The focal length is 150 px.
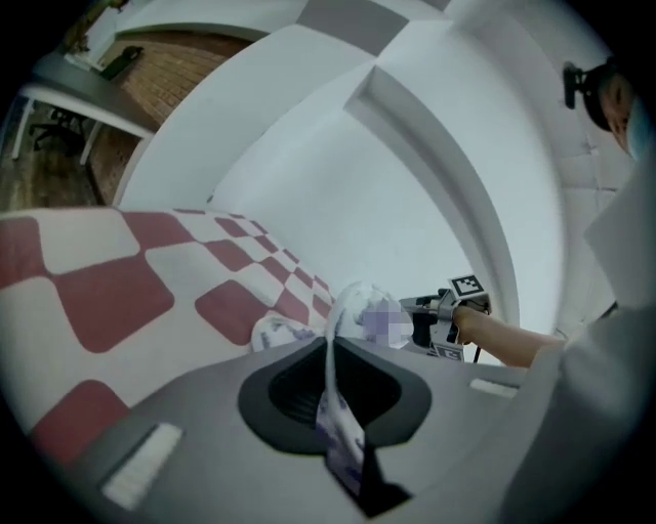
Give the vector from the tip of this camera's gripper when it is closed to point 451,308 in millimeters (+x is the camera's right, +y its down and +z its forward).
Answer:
(209, 29, 113)

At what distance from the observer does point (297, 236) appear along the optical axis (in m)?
0.570

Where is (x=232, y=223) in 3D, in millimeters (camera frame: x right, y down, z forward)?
(-224, -89, 323)

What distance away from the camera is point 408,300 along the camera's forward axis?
0.316 metres

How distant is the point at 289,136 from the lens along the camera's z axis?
411mm

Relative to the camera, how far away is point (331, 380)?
93 millimetres

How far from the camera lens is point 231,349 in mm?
110

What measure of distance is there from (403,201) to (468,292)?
18.37 inches

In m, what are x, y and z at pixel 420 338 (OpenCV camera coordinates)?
(0.192, 0.159, 0.273)

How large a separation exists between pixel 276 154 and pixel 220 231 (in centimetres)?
35.2

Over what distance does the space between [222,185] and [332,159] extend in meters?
0.394

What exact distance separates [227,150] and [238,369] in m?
0.497

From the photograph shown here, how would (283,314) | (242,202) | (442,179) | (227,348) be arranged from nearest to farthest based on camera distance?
(227,348), (283,314), (242,202), (442,179)

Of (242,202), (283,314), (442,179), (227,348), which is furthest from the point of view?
(442,179)

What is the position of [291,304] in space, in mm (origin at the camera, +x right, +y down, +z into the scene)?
(-62, 74, 257)

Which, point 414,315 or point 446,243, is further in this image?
point 446,243

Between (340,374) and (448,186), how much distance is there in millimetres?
841

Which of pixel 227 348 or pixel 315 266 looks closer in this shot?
pixel 227 348

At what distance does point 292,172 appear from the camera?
20.54 inches

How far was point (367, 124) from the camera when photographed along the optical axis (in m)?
0.499

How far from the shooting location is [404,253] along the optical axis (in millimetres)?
615

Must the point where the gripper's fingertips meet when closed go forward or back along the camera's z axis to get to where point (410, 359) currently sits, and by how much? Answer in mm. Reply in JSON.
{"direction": "back", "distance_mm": 39}

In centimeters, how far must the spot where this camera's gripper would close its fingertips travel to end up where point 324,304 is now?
27.5

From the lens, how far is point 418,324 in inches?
11.36

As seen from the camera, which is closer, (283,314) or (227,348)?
(227,348)

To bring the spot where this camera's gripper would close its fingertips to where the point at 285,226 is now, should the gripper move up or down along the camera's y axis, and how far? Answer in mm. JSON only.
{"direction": "up", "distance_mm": 185}

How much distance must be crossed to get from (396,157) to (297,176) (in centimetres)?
40.9
